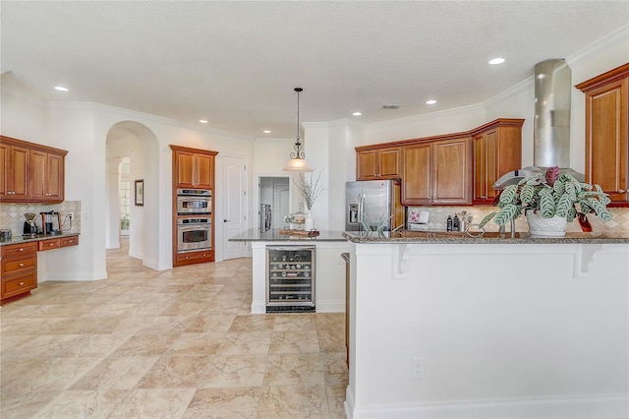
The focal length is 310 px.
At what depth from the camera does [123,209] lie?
10.7m

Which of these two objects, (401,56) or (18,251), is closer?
(401,56)

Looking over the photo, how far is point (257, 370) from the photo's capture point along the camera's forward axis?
249 centimetres

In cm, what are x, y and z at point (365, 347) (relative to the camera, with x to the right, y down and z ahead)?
(30, 83, 187)

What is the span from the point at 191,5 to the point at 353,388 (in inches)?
116

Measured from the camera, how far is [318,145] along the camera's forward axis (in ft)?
19.5

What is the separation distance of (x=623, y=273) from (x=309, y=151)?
188 inches

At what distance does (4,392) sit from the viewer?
2.17 metres

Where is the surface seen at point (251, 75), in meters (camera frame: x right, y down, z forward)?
(-0.75, -1.60, 3.71)

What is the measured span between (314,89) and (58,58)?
9.39ft

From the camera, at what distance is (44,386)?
226 cm

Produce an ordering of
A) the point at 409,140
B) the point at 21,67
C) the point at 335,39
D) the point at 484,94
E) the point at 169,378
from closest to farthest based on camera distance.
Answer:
the point at 169,378 → the point at 335,39 → the point at 21,67 → the point at 484,94 → the point at 409,140

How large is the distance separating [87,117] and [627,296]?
6669mm

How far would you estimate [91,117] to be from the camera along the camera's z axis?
16.3 ft

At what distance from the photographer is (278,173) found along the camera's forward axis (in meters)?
7.65

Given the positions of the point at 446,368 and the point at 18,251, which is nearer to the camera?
the point at 446,368

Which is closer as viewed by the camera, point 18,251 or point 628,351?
point 628,351

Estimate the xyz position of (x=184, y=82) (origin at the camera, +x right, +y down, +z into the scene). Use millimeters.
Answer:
(-1652, -1615, 3953)

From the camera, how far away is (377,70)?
11.7ft

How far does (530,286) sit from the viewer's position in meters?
1.93

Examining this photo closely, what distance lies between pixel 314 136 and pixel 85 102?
3779mm

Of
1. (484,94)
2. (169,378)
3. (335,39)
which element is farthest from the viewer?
(484,94)

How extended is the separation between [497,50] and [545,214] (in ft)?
6.78
